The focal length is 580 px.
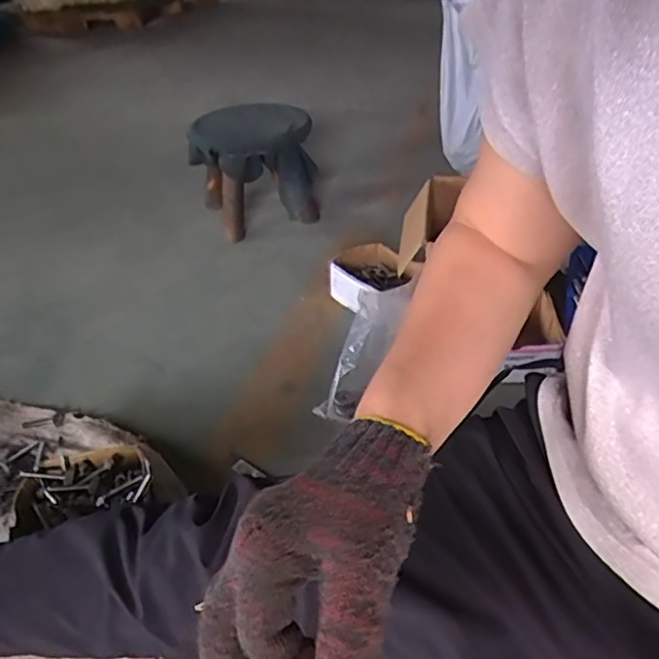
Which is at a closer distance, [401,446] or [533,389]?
[401,446]

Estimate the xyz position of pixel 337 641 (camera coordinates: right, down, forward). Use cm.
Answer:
(0.3, 12.4, 22.9)

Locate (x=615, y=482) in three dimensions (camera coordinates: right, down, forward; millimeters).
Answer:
(148, 79, 297)

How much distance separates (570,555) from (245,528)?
0.250m

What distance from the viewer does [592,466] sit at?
304 millimetres

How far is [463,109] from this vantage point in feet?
4.839

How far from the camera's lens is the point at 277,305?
1115 millimetres

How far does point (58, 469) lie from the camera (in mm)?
712

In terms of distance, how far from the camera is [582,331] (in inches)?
13.45

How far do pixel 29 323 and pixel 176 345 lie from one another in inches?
11.93

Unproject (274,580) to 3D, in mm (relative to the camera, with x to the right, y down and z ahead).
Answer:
(-23, 106, 244)

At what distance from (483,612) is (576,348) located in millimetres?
196

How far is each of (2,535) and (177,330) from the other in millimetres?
443

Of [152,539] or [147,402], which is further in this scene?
[147,402]

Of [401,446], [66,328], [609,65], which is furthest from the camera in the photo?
[66,328]

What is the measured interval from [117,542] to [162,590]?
82mm

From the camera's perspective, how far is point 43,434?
0.851 meters

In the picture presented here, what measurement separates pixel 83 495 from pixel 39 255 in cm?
80.9

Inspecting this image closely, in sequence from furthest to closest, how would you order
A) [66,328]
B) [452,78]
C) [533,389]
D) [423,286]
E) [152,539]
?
[452,78] → [66,328] → [152,539] → [533,389] → [423,286]

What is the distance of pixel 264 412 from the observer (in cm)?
89.1

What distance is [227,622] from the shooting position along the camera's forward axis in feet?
0.862

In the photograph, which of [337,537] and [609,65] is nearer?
[609,65]

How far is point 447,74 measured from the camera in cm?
147.0
